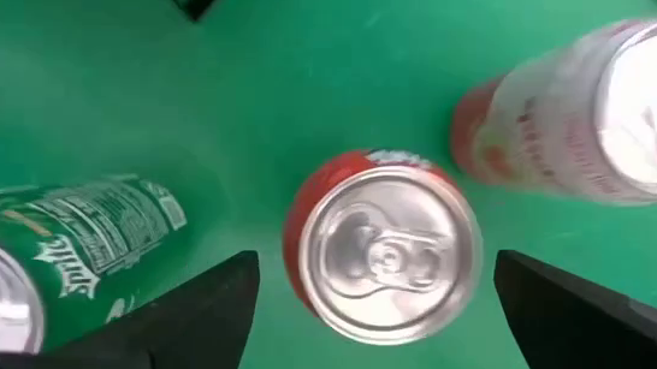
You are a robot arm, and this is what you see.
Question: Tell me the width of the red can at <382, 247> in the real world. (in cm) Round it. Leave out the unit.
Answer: 6

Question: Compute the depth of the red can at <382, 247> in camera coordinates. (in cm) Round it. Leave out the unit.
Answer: 11

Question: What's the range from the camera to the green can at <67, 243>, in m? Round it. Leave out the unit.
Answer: 0.12

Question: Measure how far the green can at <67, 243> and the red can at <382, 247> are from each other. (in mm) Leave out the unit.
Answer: 96

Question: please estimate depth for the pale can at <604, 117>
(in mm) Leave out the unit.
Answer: 119

